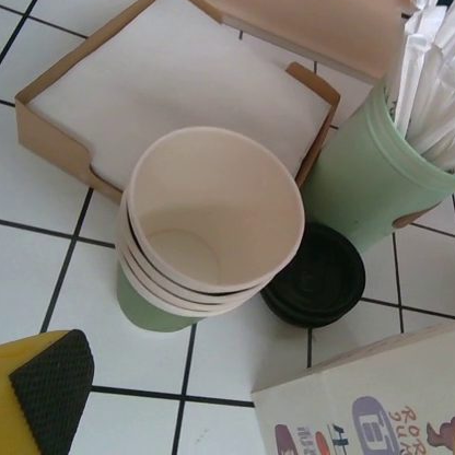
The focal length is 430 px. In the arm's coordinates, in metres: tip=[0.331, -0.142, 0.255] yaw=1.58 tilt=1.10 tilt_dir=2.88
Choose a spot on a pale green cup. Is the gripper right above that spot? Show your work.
Pale green cup: pixel (383, 175)
Where the gripper would land: (121, 429)
Gap right in the image ≈ 0.134 m
Gap up in the image ≈ 0.165 m
Image right, in the arm's axes = (cos(yaw), sin(yaw)) = (cos(1.58), sin(1.58)) = (-0.009, 1.000)
Image up, in the arm's axes = (-sin(yaw), cos(yaw)) = (-1.000, -0.009)
Move = gap right × image right + gap up × image up = 0.134 × (-0.009, 1.000) + 0.165 × (-1.000, -0.009) = (-0.166, 0.133) m
New position = tip + move = (0.331, -0.142) + (-0.166, 0.133) = (0.165, -0.009) m
Distance to move = √((-0.166)² + 0.133²) = 0.213 m
Lined up (within 0.02 m)? 0.213 ≥ 0.02, so no
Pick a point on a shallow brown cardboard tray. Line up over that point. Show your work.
Shallow brown cardboard tray: pixel (46, 125)
Where the gripper would land: (121, 429)
Gap right in the image ≈ -0.096 m
Gap up in the image ≈ 0.179 m
Image right, in the arm's axes = (cos(yaw), sin(yaw)) = (cos(1.58), sin(1.58)) = (-0.009, 1.000)
Image up, in the arm's axes = (-sin(yaw), cos(yaw)) = (-1.000, -0.009)
Move = gap right × image right + gap up × image up = -0.096 × (-0.009, 1.000) + 0.179 × (-1.000, -0.009) = (-0.178, -0.098) m
New position = tip + move = (0.331, -0.142) + (-0.178, -0.098) = (0.153, -0.240) m
Distance to move = √((-0.178)² + (-0.098)²) = 0.203 m
Already lined up (within 0.02 m)? 0.203 ≥ 0.02, so no
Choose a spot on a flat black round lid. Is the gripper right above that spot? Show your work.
Flat black round lid: pixel (318, 275)
Where the gripper would land: (121, 429)
Gap right in the image ≈ 0.135 m
Gap up in the image ≈ 0.124 m
Image right, in the arm's axes = (cos(yaw), sin(yaw)) = (cos(1.58), sin(1.58)) = (-0.009, 1.000)
Image up, in the arm's axes = (-sin(yaw), cos(yaw)) = (-1.000, -0.009)
Move = gap right × image right + gap up × image up = 0.135 × (-0.009, 1.000) + 0.124 × (-1.000, -0.009) = (-0.125, 0.134) m
New position = tip + move = (0.331, -0.142) + (-0.125, 0.134) = (0.206, -0.008) m
Distance to move = √((-0.125)² + 0.134²) = 0.183 m
Lined up (within 0.02 m)? 0.183 ≥ 0.02, so no
